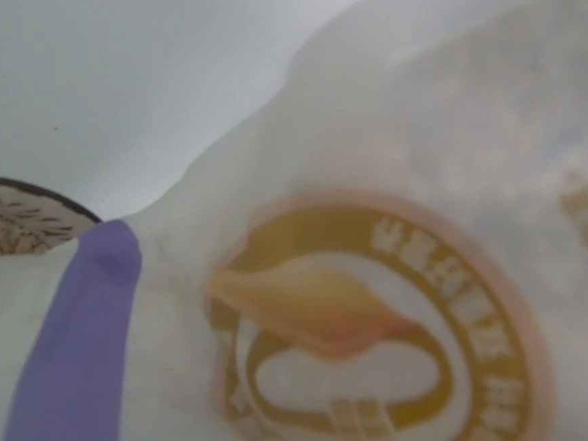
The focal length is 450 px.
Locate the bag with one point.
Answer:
(432, 251)

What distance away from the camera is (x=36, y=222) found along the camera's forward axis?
0.107 meters

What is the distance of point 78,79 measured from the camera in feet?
0.477

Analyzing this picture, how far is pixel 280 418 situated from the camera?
5.9cm

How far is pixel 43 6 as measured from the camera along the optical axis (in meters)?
0.129

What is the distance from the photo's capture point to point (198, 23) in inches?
7.09
